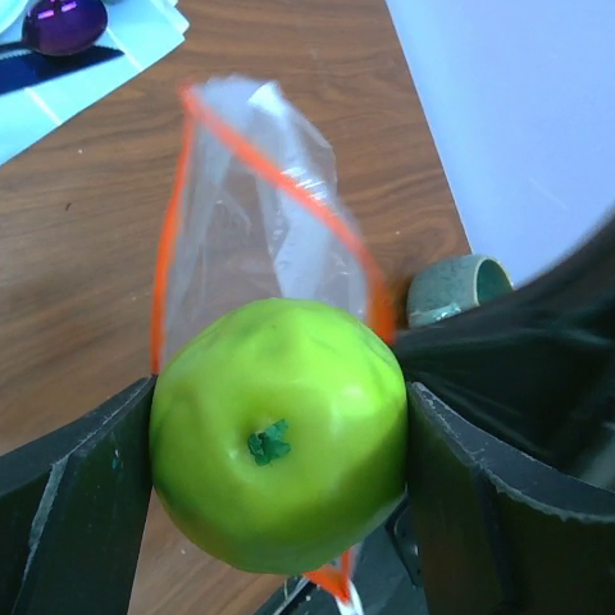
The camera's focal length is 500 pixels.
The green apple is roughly 63 millimetres across.
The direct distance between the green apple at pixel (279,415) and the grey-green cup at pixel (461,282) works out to 397 millimetres.
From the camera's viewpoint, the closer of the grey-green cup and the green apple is the green apple.
